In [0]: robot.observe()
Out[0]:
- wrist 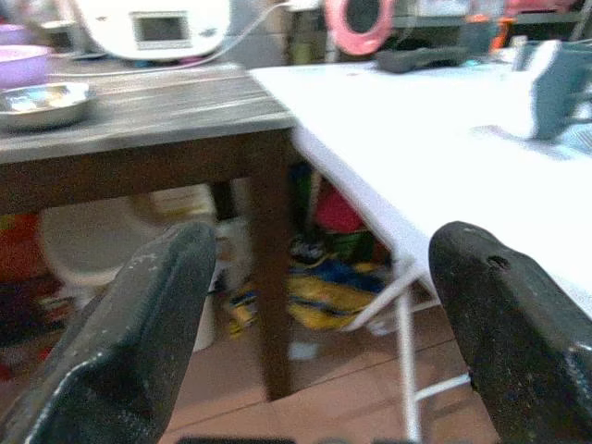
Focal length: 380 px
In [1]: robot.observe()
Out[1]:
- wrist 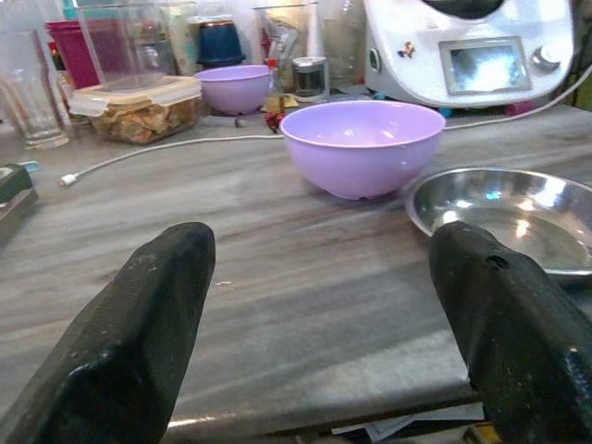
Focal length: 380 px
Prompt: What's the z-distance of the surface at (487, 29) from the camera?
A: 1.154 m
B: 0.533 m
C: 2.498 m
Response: B

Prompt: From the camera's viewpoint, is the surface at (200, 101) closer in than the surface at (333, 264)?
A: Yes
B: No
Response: B

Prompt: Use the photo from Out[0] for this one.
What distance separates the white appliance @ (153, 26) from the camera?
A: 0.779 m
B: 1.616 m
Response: A

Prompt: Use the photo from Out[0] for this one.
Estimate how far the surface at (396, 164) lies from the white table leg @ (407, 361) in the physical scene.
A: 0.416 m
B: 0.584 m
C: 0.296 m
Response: B

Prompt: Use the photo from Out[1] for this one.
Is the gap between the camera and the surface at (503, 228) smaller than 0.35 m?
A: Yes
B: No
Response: A

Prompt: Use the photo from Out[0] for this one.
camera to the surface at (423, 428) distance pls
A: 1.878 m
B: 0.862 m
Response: B

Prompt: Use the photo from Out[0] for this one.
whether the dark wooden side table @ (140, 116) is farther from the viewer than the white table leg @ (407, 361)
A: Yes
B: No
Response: B

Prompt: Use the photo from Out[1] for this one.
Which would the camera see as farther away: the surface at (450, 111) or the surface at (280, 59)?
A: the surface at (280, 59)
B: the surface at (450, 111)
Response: A

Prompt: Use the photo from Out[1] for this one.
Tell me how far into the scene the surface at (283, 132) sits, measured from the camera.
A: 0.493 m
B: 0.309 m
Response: B

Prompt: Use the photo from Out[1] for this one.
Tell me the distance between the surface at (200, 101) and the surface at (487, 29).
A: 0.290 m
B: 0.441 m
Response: B

